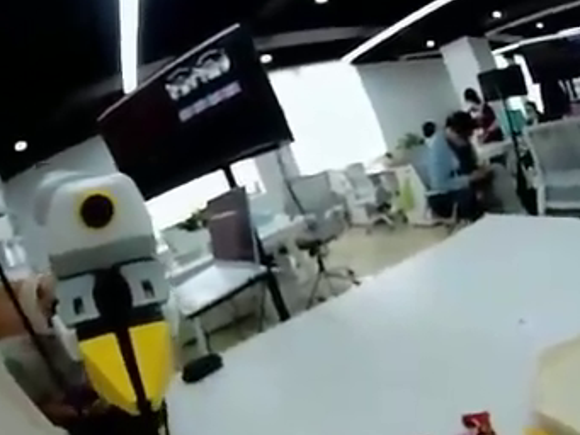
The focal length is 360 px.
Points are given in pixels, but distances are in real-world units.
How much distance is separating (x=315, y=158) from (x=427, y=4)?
2865mm

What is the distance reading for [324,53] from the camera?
5398mm

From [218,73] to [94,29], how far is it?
8.276ft

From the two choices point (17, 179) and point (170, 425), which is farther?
point (17, 179)

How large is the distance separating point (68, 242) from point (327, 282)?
2.96 m

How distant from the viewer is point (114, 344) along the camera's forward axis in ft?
0.50

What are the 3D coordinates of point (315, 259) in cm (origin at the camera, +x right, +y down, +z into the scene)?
(24.0, 38.8, 336.5)

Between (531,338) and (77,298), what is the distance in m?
0.60

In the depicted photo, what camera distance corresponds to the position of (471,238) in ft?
3.30

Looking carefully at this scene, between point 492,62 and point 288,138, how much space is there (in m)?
6.68

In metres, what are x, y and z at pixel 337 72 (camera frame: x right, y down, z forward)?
(0.810, -2.441, 5.637)

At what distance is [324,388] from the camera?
541 millimetres

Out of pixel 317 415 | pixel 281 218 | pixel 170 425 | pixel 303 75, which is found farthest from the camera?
pixel 303 75

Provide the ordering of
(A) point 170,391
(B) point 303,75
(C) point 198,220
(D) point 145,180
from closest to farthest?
1. (A) point 170,391
2. (D) point 145,180
3. (C) point 198,220
4. (B) point 303,75

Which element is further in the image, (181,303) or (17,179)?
(17,179)

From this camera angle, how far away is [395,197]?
14.975 ft

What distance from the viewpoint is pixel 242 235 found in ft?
3.44

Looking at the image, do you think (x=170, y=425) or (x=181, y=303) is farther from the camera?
(x=181, y=303)

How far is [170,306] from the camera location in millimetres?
206

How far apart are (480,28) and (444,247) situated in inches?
239.24

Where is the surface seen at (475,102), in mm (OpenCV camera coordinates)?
(2413, -1594, 4131)

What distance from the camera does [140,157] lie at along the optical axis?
1063mm

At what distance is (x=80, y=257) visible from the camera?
0.22 m
